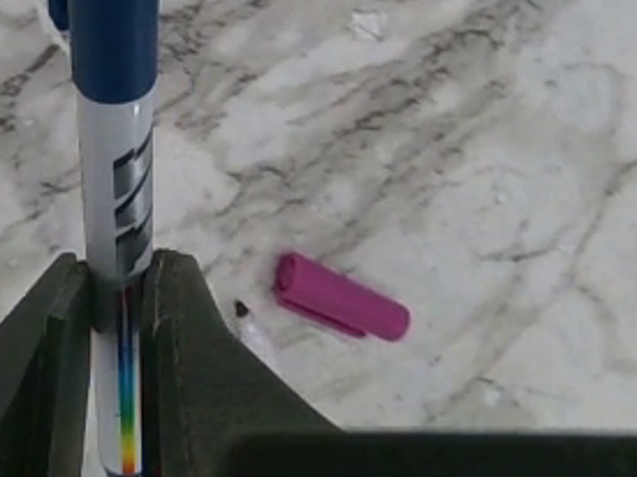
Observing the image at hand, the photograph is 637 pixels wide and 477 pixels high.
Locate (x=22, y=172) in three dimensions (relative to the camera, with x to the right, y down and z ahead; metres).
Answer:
(-0.068, -0.015, 0.201)

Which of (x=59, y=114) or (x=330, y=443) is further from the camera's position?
(x=59, y=114)

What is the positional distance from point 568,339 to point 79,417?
0.692 feet

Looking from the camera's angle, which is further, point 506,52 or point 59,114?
point 506,52

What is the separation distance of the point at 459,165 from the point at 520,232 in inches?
1.25

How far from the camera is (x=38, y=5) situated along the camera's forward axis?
0.193 meters

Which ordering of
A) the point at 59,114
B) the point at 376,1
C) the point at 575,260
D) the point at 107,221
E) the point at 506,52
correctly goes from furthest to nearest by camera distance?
the point at 575,260 > the point at 506,52 > the point at 376,1 > the point at 59,114 > the point at 107,221

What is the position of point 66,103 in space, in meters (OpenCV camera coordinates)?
(-0.058, -0.031, 0.202)

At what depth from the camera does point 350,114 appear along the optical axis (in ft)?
0.789

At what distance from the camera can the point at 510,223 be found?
0.277 meters

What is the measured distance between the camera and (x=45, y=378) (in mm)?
92

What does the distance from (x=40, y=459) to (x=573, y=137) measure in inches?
8.94

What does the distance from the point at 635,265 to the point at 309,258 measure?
0.401 feet

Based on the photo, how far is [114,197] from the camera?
0.120 meters

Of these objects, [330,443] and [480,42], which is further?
[480,42]

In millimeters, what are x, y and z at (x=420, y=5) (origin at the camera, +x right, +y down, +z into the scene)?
(26, -61, 242)

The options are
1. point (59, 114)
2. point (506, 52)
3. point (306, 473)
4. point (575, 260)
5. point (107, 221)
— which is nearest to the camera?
point (306, 473)

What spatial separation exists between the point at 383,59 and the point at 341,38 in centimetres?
1.4

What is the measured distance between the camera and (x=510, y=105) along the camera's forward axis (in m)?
0.266

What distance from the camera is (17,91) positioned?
0.196 meters

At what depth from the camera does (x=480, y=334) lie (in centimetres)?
28.3

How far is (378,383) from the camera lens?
269mm

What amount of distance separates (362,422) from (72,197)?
0.111 metres
